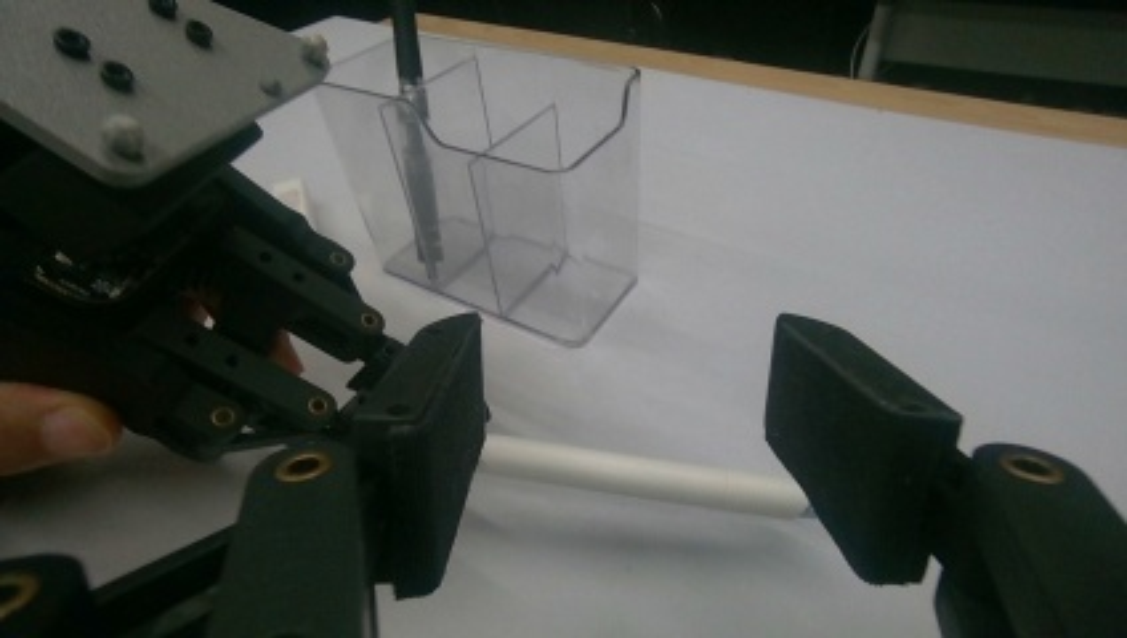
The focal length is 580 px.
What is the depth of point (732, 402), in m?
0.229
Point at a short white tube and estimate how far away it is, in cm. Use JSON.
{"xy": [527, 458], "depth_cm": 17.9}
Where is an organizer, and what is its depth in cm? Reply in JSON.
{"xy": [490, 158], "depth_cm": 20.8}
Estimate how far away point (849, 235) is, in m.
0.304
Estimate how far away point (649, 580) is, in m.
0.179
